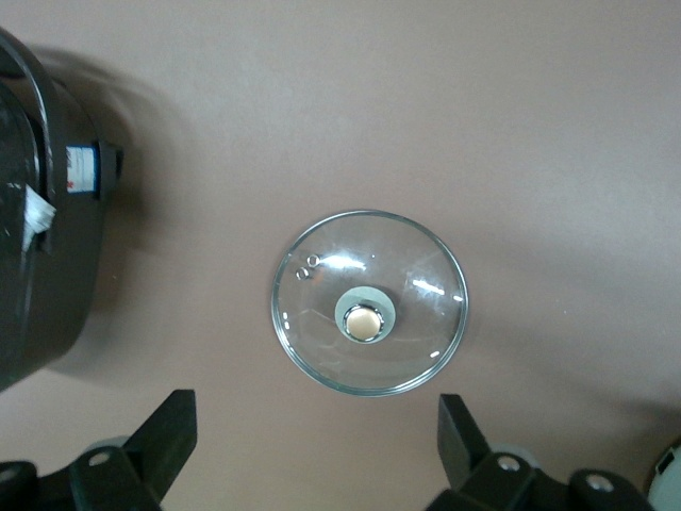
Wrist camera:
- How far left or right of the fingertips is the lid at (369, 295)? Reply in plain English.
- In the left-right direction, the lid at (369, 295) is displaced from the claw by 4 cm to the right.
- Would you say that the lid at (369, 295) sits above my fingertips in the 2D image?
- Yes.
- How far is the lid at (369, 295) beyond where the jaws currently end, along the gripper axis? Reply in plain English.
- In the gripper's forward direction, the gap from the tips to the lid at (369, 295) measures 32 cm.
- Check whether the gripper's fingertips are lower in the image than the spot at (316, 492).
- No.
